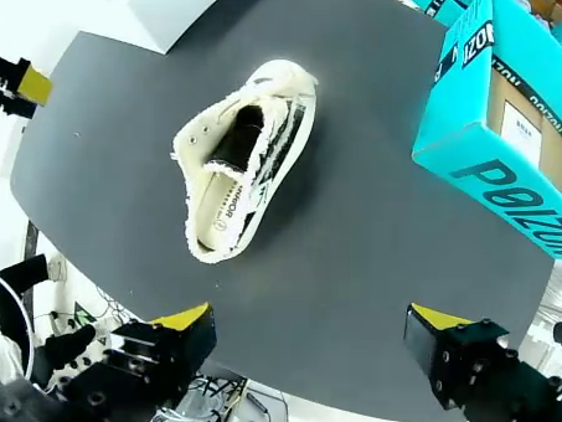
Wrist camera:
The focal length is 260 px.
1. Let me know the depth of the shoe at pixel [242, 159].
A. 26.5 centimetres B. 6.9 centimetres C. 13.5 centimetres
A.
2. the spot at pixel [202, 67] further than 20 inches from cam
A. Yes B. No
B.
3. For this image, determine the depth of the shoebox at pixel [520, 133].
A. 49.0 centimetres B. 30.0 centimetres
B.
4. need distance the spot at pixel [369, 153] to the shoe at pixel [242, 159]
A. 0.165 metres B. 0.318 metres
A.
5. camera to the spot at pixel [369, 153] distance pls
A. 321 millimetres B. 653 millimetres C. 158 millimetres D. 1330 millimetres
A.
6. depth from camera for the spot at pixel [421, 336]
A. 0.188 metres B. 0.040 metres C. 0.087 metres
C.
